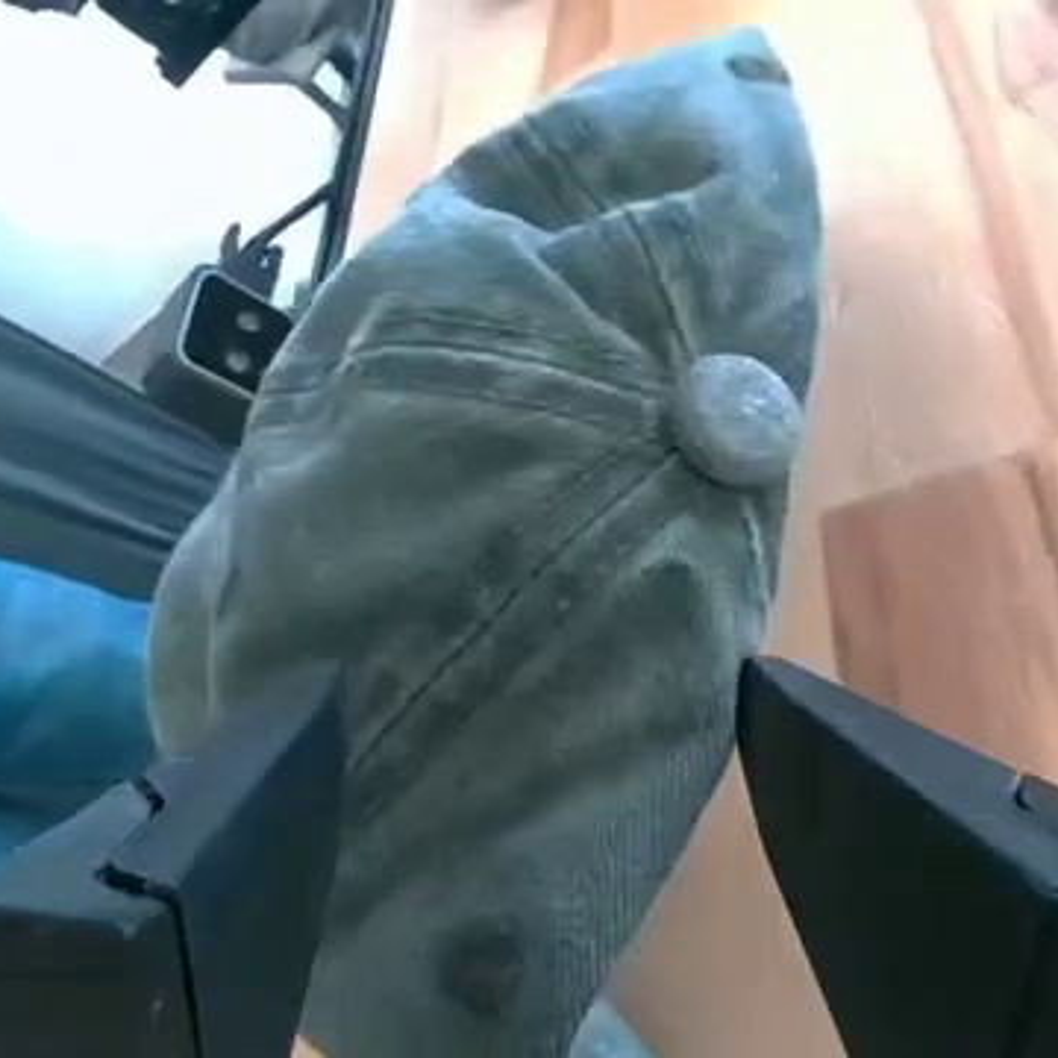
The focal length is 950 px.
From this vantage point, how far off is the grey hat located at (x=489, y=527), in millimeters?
113 millimeters from the camera.
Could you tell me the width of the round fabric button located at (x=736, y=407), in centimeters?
Something like 1.6 centimeters.
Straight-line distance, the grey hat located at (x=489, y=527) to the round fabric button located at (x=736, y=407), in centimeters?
Roughly 3.3 centimeters in a straight line.
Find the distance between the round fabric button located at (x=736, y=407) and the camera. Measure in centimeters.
Roughly 11.3 centimeters.
